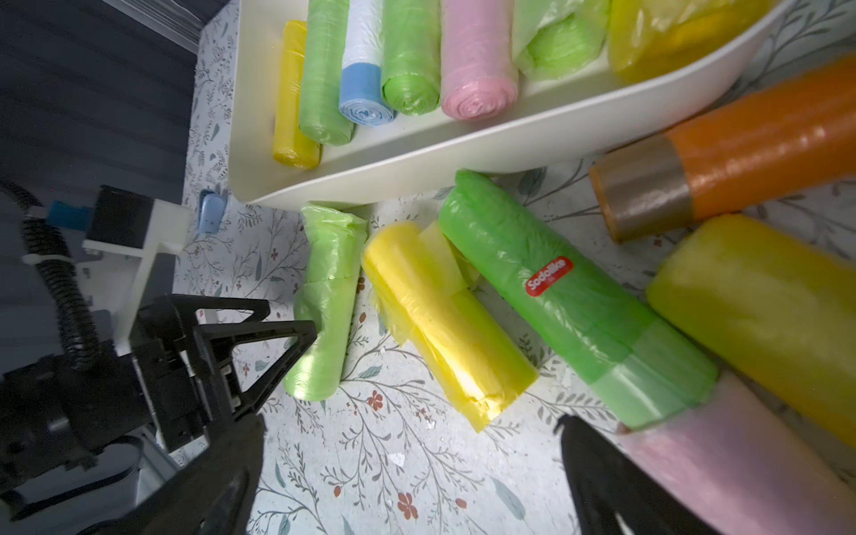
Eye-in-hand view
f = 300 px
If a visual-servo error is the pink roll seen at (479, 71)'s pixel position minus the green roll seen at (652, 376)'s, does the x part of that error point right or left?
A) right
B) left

B

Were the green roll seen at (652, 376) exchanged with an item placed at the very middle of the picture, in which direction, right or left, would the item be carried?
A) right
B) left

A

